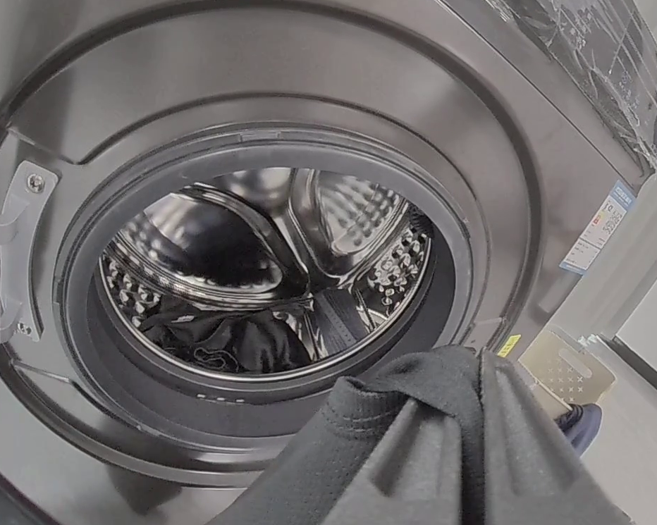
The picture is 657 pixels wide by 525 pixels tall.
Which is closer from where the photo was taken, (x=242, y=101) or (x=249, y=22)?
(x=249, y=22)

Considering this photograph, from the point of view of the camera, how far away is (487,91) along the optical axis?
19.4cm

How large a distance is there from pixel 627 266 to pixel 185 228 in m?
2.019

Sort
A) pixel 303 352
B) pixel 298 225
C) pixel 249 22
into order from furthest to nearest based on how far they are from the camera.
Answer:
pixel 298 225
pixel 303 352
pixel 249 22

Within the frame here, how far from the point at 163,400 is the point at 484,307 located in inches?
12.37

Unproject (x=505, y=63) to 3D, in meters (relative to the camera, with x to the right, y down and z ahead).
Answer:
(0.103, -0.121, 0.181)

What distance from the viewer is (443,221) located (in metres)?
0.254

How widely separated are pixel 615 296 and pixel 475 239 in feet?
6.778

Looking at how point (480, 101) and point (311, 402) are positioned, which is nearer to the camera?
point (480, 101)

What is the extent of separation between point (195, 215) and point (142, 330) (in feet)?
0.571

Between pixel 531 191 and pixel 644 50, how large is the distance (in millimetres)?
168

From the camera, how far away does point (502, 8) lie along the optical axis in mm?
157

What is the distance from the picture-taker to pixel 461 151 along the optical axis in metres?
0.230

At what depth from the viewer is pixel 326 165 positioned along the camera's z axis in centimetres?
21.0

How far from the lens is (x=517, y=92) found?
0.643 ft

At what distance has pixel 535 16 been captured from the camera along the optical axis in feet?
0.522

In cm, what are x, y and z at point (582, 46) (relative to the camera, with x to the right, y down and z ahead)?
(16.4, -14.2, 17.2)

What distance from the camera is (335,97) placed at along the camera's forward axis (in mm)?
193

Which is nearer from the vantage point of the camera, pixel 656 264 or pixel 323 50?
pixel 323 50

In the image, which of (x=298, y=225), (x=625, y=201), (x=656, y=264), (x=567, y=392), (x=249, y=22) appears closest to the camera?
(x=249, y=22)

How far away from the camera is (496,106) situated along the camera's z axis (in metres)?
0.204

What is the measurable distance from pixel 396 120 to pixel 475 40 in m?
0.069

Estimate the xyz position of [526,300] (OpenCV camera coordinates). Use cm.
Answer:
(19.7, 4.8, 34.3)
